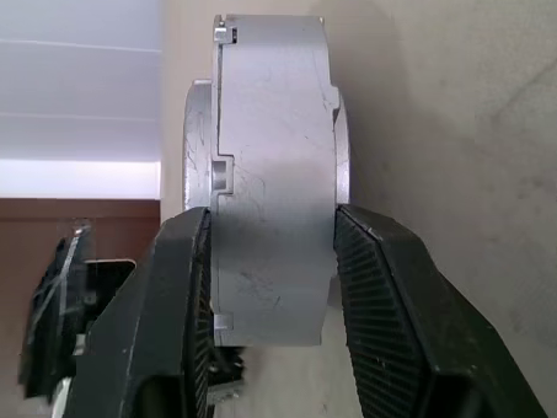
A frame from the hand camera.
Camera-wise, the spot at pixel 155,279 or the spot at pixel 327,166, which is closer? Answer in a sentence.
Of the two, the spot at pixel 155,279 and the spot at pixel 327,166, the one nearest the camera is the spot at pixel 155,279.
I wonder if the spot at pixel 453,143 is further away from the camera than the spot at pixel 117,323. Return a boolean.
true
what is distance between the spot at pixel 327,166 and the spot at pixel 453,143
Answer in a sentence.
Going straight from the spot at pixel 327,166 to the spot at pixel 453,143 covers 0.030 m.
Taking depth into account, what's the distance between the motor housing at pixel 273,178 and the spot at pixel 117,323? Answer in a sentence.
The real-world distance between the motor housing at pixel 273,178 and the spot at pixel 117,323 is approximately 0.044 m.
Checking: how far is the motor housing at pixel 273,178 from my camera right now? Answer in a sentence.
Along the camera's viewing axis, the motor housing at pixel 273,178 is 0.098 m out.
